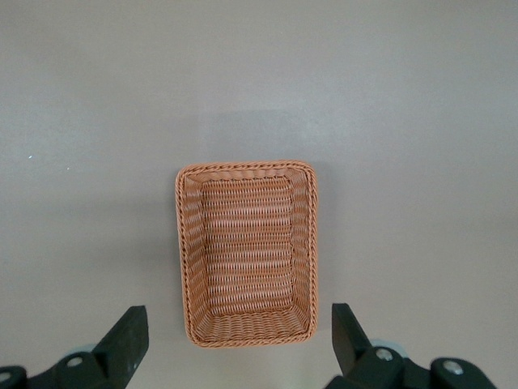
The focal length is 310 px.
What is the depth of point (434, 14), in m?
0.569
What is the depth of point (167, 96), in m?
0.573
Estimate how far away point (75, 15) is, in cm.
55.0
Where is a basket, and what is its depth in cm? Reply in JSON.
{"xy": [247, 214], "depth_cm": 60.4}
